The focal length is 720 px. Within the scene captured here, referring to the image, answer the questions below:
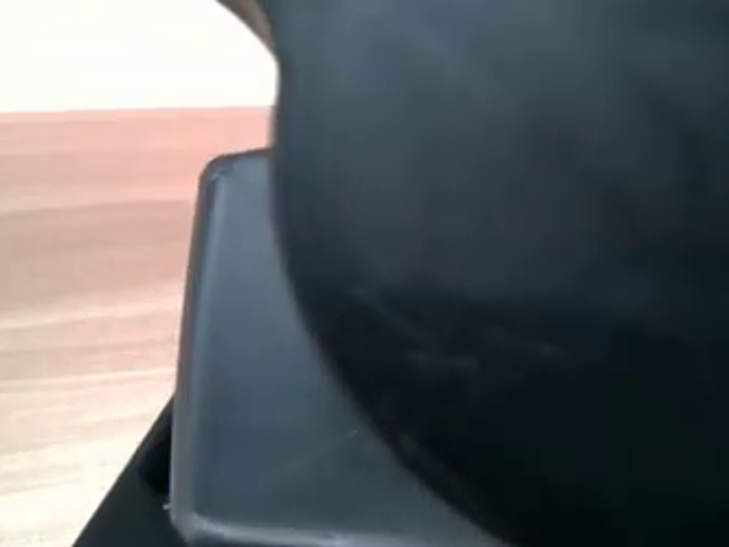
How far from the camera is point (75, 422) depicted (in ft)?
1.52

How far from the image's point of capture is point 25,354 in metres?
0.49

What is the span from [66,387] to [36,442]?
0.04 meters

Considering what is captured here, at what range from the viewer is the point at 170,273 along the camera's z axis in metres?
0.55

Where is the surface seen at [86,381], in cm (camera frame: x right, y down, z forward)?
(-17.9, 7.1, 48.3)

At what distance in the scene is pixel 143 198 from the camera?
58.3 centimetres

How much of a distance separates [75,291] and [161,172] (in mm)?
129

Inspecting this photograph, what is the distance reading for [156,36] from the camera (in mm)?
553

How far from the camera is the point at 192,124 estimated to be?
2.089ft

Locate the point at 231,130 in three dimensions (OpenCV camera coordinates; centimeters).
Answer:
(-11.3, -12.3, 64.3)

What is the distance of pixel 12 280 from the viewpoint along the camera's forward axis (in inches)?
20.41

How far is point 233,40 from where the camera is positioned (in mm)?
584

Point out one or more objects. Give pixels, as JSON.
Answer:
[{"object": "grey flat panel", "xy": [260, 398]}]
